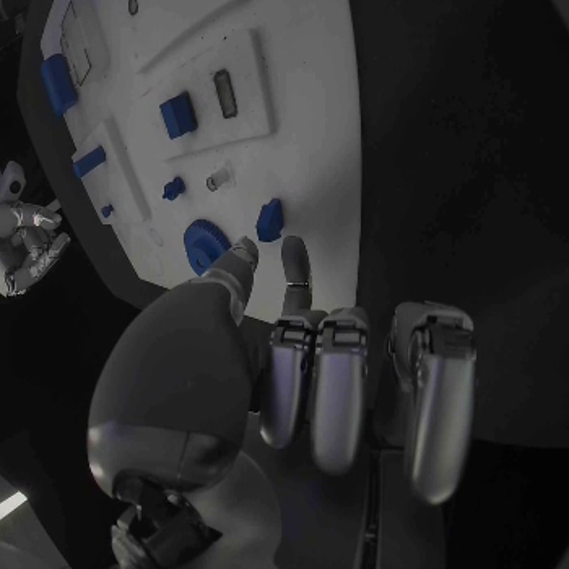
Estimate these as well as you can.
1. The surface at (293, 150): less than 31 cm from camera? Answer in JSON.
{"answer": true}
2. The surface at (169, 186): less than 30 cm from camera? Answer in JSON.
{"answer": true}
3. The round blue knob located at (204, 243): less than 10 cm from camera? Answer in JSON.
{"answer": false}
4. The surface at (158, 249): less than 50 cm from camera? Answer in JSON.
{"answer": true}
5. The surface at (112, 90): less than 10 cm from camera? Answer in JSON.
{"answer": false}
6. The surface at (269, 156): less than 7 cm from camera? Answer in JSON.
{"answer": false}
